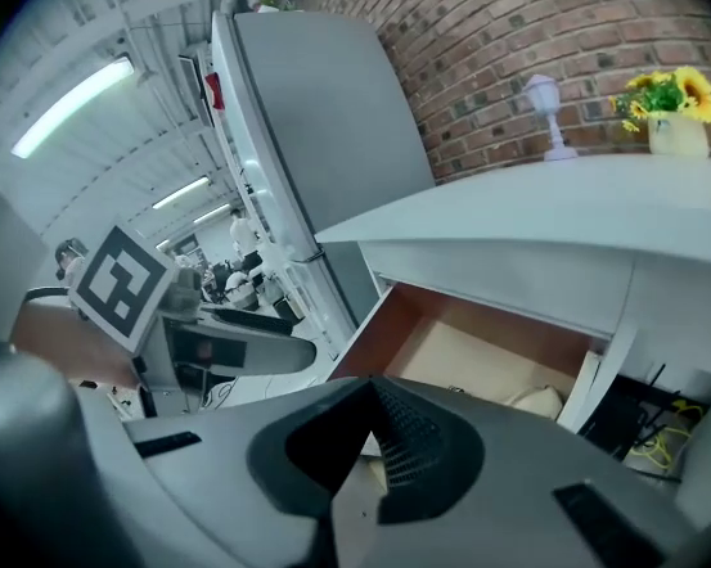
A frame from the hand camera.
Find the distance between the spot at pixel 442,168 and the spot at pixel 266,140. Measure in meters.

0.619

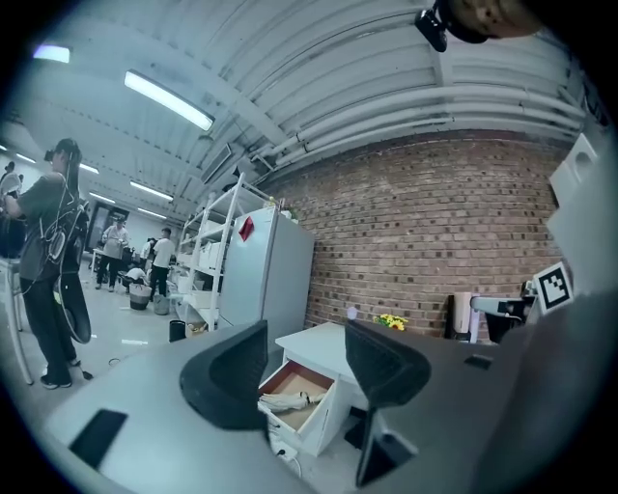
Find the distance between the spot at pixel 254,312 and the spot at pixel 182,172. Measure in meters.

3.519

